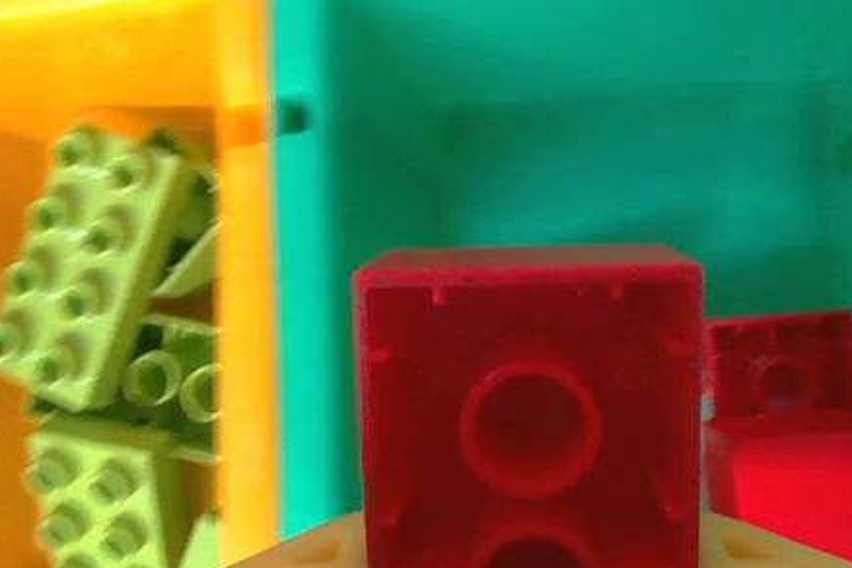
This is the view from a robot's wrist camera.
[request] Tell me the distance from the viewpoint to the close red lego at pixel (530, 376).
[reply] Approx. 0.062 metres.
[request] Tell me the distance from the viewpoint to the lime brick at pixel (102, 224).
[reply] Approx. 0.176 metres.
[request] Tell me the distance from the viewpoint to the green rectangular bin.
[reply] Approx. 0.183 metres.
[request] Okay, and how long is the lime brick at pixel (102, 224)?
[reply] Approx. 0.063 metres.
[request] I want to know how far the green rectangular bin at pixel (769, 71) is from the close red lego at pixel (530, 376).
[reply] Approx. 0.146 metres.
